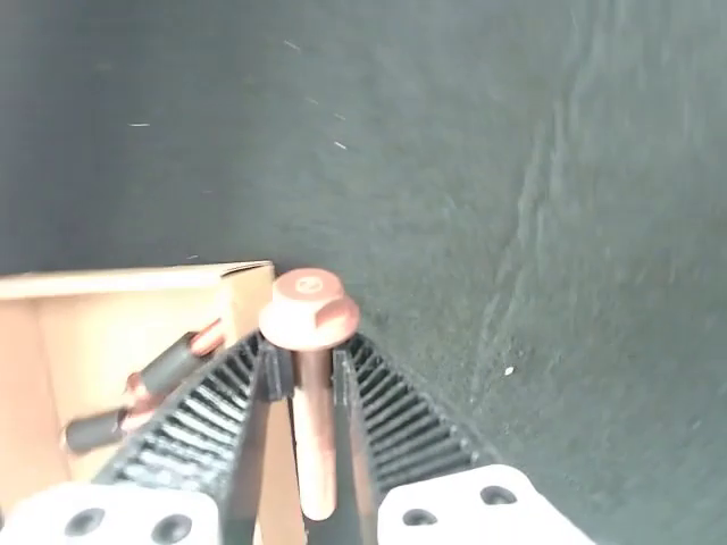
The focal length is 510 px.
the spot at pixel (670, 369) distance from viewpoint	19 cm
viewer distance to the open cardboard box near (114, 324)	32 cm
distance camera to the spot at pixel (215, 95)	28 cm
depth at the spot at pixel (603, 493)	20 cm
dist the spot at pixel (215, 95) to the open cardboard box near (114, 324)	16 cm
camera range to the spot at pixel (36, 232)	35 cm
